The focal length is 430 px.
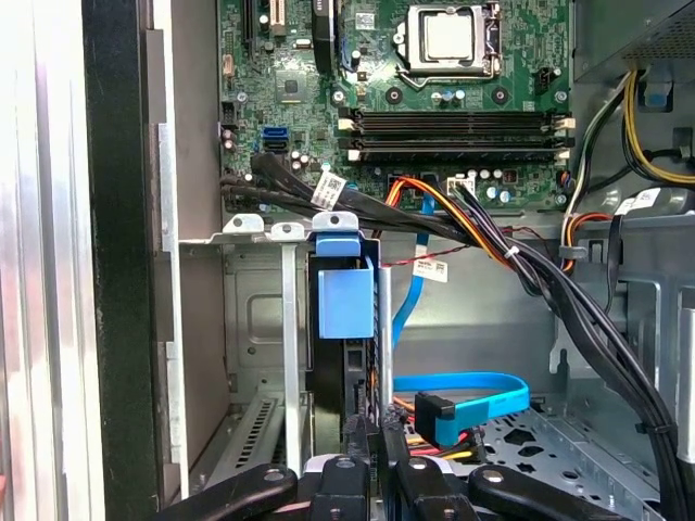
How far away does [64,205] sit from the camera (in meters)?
0.314

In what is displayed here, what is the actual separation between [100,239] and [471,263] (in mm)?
253

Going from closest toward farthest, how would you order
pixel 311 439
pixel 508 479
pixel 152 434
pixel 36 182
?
pixel 508 479, pixel 152 434, pixel 311 439, pixel 36 182

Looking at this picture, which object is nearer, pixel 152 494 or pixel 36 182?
pixel 152 494

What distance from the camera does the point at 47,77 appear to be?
309 millimetres

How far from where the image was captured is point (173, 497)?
0.506 ft

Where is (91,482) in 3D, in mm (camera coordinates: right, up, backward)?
(-195, -166, -326)

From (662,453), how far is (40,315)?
39.4 cm

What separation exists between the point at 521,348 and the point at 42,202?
1.229ft

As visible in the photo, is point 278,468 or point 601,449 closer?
point 278,468

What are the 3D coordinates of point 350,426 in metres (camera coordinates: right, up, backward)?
(0.002, -0.061, -0.164)

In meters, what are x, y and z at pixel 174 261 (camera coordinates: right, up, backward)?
(-0.060, 0.002, -0.150)

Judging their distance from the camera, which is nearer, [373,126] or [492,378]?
[492,378]

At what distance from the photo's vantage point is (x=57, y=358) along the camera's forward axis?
32.0 centimetres

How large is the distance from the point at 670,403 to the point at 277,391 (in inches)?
9.43

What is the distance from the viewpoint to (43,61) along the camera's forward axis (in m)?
0.308

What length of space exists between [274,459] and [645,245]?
8.99 inches

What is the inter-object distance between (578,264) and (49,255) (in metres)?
0.373

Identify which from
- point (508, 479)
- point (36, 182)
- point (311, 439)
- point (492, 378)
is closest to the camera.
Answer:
point (508, 479)

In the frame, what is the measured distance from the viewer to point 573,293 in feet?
0.767

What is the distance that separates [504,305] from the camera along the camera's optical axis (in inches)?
12.85

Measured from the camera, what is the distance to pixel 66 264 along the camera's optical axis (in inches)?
12.44

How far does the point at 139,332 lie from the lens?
0.474 feet
